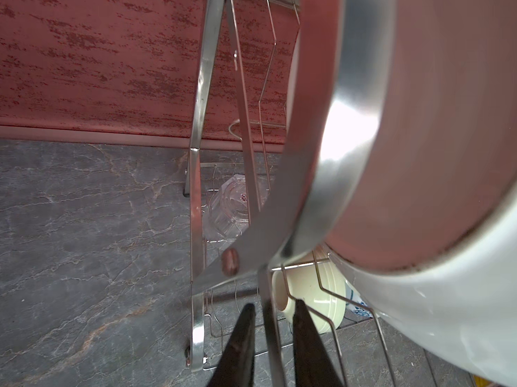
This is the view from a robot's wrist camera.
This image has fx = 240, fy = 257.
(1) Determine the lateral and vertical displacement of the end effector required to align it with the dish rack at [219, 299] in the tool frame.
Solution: left by 83 mm, down by 241 mm
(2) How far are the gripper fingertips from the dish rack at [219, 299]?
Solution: approx. 322 mm
